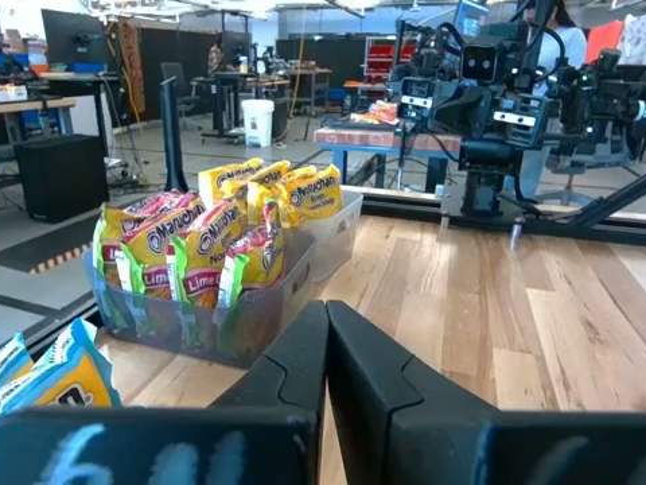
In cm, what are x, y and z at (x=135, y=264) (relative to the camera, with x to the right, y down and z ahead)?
(-15.9, 1.9, 35.6)

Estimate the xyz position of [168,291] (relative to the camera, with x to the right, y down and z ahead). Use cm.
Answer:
(-13.7, 4.3, 37.7)

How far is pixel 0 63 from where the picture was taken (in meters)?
3.193

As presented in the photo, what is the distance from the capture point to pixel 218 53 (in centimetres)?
522.7

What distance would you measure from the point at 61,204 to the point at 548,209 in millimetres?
3350

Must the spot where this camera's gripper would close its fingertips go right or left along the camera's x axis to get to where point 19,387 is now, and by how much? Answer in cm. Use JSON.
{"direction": "left", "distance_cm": 12.2}

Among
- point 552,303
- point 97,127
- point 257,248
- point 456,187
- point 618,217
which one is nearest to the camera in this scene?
point 257,248

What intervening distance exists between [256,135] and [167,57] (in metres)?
1.411

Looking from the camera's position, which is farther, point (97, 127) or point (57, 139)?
point (97, 127)

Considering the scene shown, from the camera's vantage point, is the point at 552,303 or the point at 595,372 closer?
the point at 595,372

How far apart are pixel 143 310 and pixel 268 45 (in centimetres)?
558.6

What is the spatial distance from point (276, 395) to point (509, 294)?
1.681 feet

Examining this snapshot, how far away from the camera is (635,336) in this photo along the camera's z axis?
445 mm

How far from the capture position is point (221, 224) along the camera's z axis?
38.7 cm

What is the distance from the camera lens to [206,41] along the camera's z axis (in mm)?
5331

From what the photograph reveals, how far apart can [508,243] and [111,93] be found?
14.874ft

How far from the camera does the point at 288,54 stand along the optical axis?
17.611 ft

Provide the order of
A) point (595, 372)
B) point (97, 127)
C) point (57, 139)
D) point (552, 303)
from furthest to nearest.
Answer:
point (97, 127), point (57, 139), point (552, 303), point (595, 372)

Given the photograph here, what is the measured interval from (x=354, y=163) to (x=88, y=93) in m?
2.961

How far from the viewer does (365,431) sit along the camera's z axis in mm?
72

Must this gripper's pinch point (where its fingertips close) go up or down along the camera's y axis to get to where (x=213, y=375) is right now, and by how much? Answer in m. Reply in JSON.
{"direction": "down", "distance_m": 0.091}

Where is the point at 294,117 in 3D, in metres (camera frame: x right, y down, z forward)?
(-0.389, -1.615, 5.662)

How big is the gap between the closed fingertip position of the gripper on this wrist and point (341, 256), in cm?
45.7

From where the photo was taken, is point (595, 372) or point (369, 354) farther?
point (595, 372)

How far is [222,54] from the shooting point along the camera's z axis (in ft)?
17.339

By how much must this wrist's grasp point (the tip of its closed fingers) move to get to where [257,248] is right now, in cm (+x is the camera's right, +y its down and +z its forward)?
(-5.4, -1.5, 23.7)

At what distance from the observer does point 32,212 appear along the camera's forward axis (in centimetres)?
317.6
